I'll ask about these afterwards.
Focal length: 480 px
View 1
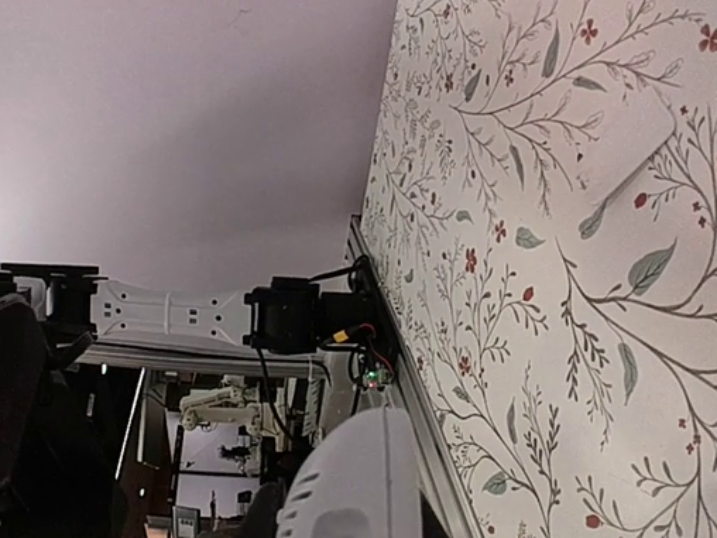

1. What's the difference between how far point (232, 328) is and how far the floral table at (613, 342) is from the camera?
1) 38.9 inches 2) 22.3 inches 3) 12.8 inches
3
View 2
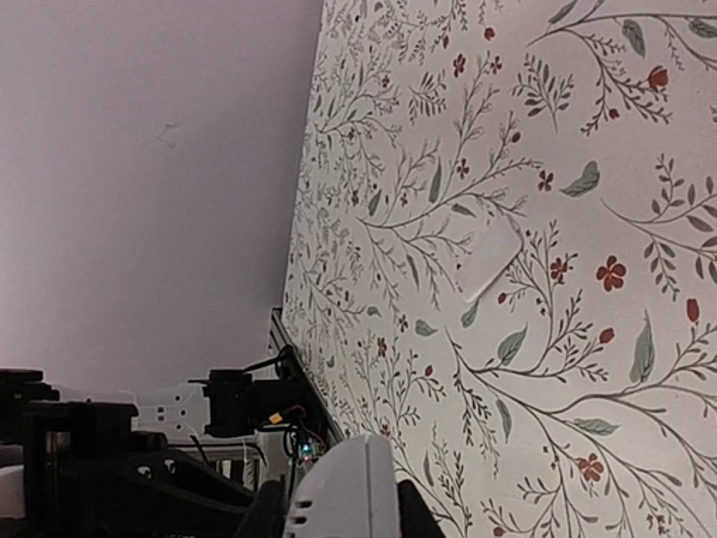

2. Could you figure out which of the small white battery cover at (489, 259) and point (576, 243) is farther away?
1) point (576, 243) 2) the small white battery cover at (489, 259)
2
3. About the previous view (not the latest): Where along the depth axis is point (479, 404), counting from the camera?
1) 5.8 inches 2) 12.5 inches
2
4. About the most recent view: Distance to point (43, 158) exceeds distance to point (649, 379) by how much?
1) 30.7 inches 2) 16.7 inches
2
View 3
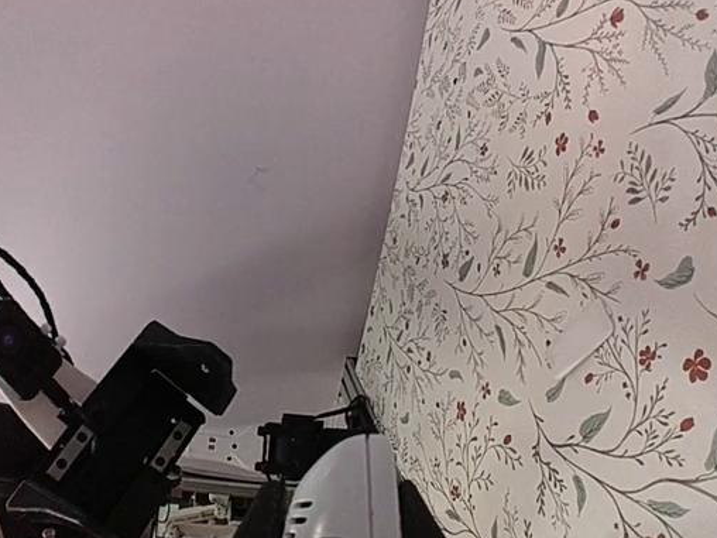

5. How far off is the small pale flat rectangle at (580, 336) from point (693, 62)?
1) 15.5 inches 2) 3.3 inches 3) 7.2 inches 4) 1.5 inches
3
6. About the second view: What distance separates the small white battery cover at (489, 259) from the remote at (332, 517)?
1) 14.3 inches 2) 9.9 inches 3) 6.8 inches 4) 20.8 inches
2
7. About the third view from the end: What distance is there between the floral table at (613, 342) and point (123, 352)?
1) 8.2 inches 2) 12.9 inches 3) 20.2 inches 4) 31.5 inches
4
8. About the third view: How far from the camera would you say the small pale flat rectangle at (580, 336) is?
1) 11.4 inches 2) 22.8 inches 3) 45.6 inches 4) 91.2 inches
1
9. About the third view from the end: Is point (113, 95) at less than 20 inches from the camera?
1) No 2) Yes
1
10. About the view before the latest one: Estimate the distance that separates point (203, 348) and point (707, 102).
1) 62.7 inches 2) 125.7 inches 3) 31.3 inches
3
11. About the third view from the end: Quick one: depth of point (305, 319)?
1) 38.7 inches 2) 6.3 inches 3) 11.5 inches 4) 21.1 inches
4
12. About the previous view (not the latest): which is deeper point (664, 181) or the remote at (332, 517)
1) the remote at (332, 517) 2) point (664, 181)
2
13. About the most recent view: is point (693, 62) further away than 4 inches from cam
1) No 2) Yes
2
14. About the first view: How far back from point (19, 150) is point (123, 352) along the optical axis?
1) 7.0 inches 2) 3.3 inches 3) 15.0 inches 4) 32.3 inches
1
